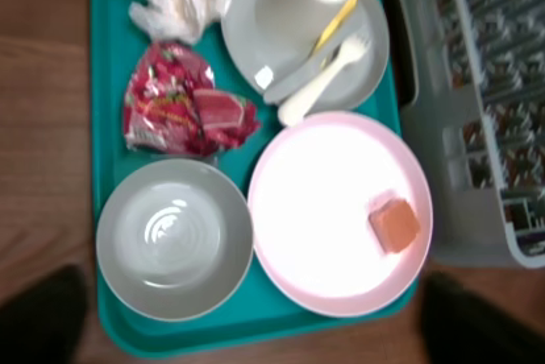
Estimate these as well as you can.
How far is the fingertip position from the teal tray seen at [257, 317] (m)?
About 0.311 m straight-line.
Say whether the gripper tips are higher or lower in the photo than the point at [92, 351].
In the photo, the gripper tips appear higher than the point at [92, 351].
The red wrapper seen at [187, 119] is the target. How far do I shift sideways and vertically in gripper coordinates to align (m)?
Go 0.057 m to the left and 0.078 m down.
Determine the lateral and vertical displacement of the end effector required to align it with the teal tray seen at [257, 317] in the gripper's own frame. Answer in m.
The alignment correction needed for the teal tray seen at [257, 317] in the gripper frame is 0.003 m to the right and 0.240 m down.
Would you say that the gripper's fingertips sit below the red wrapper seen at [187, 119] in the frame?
Yes.
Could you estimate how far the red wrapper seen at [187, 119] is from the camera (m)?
Close to 0.368 m.
